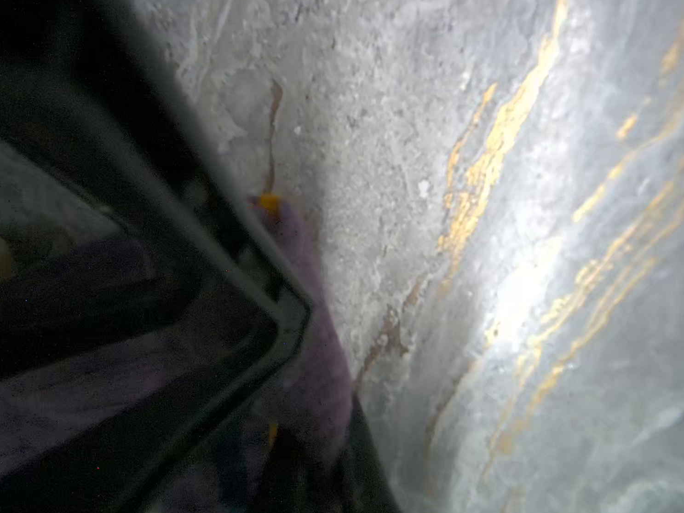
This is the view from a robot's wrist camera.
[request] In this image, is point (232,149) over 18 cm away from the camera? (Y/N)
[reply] N.
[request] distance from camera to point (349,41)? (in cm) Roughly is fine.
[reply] Roughly 7 cm.
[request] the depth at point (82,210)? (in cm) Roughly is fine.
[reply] Approximately 10 cm.
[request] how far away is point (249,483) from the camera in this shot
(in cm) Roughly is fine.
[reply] It's roughly 9 cm from the lens.
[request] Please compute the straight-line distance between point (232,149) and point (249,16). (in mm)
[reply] My estimate is 32 mm.
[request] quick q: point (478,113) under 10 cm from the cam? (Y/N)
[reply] Y.
